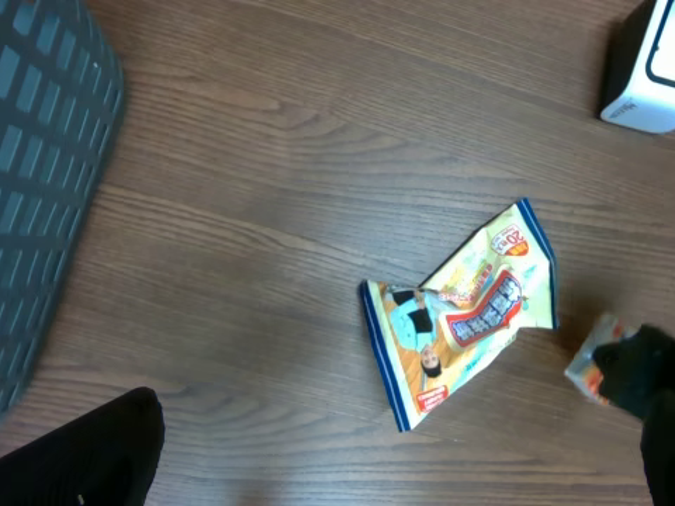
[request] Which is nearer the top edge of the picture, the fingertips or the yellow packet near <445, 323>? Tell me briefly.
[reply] The yellow packet near <445, 323> is closer to the top edge than the fingertips.
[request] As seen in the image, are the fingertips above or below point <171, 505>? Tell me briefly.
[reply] In the image, the fingertips are above point <171, 505>.
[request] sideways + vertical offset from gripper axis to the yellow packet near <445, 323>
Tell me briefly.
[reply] Move 4.5 cm to the right and 17.0 cm down.
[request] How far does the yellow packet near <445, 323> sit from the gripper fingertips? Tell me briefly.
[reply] My estimate: 32.8 cm.
